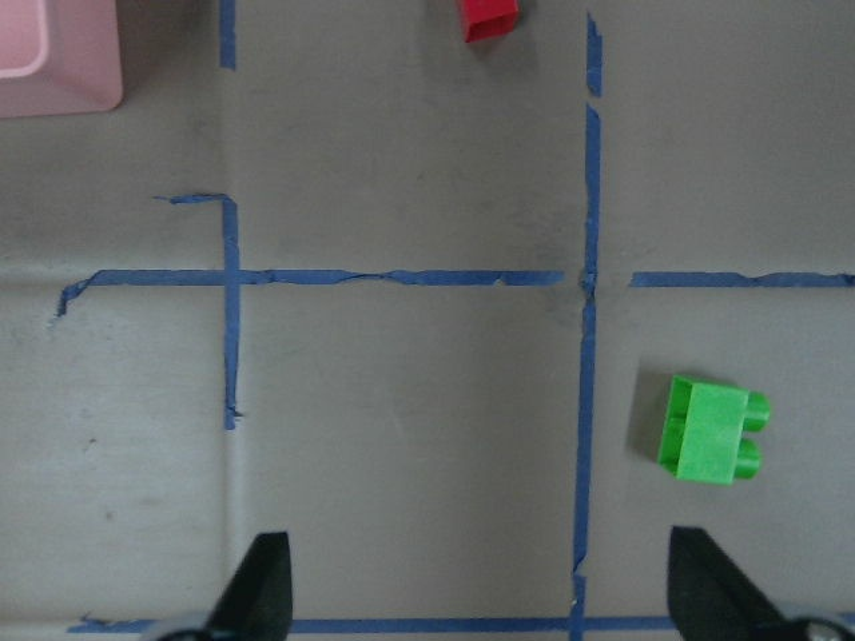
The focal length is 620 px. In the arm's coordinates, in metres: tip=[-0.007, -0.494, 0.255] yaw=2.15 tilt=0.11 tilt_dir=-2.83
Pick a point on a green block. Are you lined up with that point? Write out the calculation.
Green block: pixel (704, 448)
Spot straight below the gripper: (438, 403)
Error right in the picture ≈ 0.167 m
Error up in the picture ≈ -0.028 m
Picture right, in the arm's axes = (cos(yaw), sin(yaw)) = (cos(2.15), sin(2.15)) = (-0.547, 0.837)
Picture up, in the arm's axes = (-sin(yaw), cos(yaw)) = (-0.837, -0.547)
Move = error right * picture right + error up * picture up = 0.167 * (-0.547, 0.837) + (-0.028) * (-0.837, -0.547) = (-0.068, 0.155) m
Goal = tip + move = (-0.007, -0.494) + (-0.068, 0.155) = (-0.075, -0.339) m
Distance to move = sqrt((-0.068)^2 + 0.155^2) = 0.169 m
Lined up (within 0.02 m)? 0.169 >= 0.02, so no
